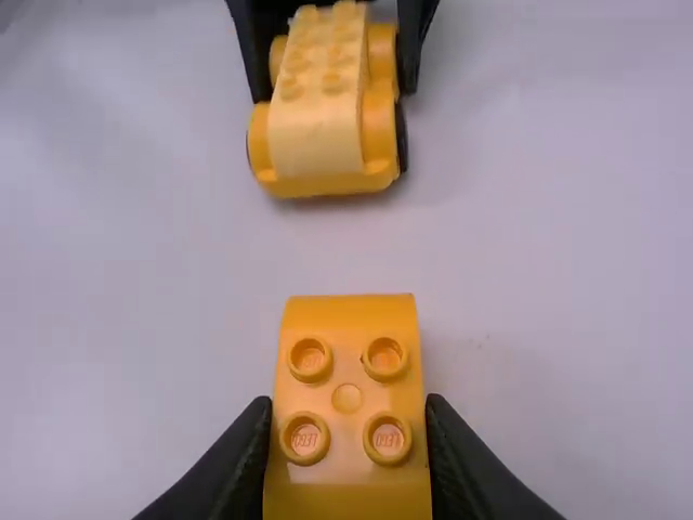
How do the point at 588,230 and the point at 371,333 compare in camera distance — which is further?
the point at 588,230

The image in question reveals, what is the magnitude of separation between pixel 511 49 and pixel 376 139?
109 millimetres

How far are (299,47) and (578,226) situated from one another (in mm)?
125

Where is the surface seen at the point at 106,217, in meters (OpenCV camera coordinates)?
(-0.113, -0.022, 0.197)

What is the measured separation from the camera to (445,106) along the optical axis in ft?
0.633

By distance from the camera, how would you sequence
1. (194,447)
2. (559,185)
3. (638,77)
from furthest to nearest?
(638,77), (559,185), (194,447)

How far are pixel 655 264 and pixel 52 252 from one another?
0.240 m

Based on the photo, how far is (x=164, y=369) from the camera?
0.486 feet

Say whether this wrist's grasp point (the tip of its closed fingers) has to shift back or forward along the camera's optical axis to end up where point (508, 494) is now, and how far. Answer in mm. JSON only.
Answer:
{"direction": "back", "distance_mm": 39}

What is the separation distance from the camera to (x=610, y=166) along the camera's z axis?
0.158m

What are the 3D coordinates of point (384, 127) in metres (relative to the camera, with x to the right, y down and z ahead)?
(0.013, -0.048, 0.149)

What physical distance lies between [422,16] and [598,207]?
0.345ft

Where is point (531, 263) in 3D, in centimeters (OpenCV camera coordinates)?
(6.2, 0.0, 14.3)

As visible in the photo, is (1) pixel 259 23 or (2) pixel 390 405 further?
(1) pixel 259 23

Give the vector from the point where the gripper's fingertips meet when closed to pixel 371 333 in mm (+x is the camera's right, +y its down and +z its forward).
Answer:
(5, -19, 4)

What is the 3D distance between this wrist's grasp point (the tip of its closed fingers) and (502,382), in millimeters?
54

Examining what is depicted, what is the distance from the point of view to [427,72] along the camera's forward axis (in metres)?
0.209

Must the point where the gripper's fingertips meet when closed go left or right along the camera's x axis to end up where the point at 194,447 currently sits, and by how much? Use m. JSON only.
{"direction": "left", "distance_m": 0.048}

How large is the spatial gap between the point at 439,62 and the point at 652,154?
106 millimetres

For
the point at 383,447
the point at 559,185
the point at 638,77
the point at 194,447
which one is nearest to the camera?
the point at 383,447

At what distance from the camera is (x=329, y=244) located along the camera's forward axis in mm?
164

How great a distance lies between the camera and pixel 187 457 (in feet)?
0.427

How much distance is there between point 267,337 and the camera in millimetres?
147

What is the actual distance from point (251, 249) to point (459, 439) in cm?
12.0

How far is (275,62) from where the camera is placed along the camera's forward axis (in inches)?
7.07

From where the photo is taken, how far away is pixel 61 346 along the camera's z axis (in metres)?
0.162

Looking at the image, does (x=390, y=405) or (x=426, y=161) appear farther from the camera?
(x=426, y=161)
